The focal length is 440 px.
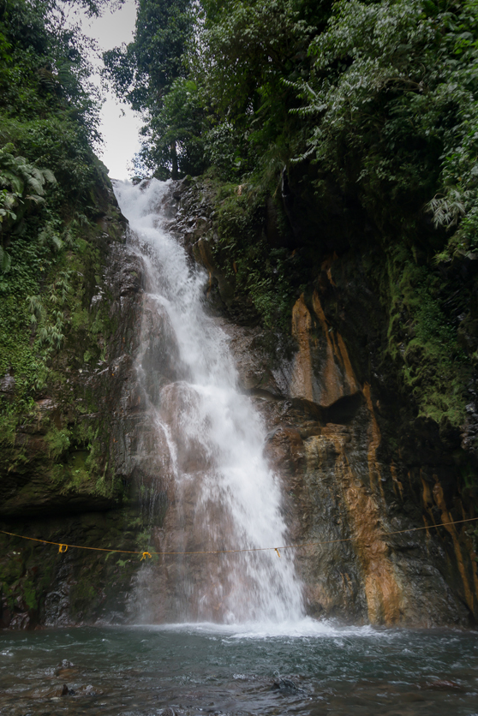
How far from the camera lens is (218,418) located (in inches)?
443

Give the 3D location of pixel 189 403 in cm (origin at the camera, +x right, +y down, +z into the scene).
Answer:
(-129, 120, 1125)

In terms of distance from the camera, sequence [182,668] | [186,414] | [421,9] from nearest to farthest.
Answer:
[182,668] → [421,9] → [186,414]

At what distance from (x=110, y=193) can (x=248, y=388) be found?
915 centimetres

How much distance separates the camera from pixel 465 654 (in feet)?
19.6

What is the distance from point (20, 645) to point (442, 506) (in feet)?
24.4

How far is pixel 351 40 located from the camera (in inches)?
314

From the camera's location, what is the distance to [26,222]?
1111 cm

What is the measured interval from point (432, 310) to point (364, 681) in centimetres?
569

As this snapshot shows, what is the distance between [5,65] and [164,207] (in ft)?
24.1

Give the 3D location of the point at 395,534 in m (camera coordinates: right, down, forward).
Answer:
(3.25, 3.68, 9.17)

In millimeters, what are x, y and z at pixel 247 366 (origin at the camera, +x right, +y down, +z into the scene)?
(214, 243, 12394)

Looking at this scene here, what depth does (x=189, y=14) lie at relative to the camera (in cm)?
2402

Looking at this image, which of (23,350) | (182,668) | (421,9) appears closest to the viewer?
(182,668)

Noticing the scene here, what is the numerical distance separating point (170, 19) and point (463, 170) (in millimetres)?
24656

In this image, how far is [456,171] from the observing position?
266 inches

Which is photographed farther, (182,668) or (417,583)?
(417,583)

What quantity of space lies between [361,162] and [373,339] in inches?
141

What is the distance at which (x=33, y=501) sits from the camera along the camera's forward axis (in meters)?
8.19

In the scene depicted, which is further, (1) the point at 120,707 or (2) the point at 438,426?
(2) the point at 438,426

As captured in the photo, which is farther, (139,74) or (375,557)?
(139,74)

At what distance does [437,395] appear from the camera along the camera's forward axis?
7.56 metres

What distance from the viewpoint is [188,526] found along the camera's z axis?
31.0 feet
